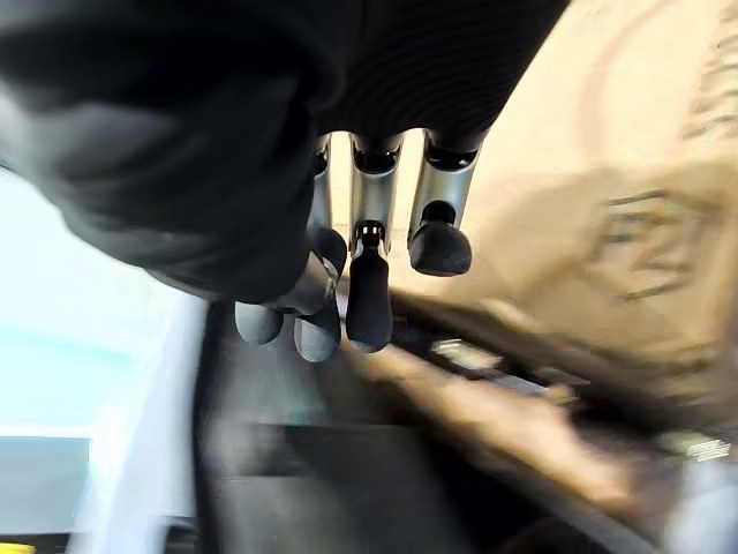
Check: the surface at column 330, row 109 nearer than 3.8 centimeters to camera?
No
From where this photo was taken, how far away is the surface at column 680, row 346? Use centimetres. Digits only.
13.8
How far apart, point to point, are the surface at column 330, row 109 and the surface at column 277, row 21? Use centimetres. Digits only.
2.8
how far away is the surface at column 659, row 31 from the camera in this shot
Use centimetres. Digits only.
16.5
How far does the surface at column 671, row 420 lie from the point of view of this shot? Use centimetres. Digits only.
13.5
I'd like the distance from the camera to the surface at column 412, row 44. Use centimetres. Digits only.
6.0
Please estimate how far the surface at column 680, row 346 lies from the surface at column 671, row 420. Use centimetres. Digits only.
2.8
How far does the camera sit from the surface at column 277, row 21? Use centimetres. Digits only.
4.5
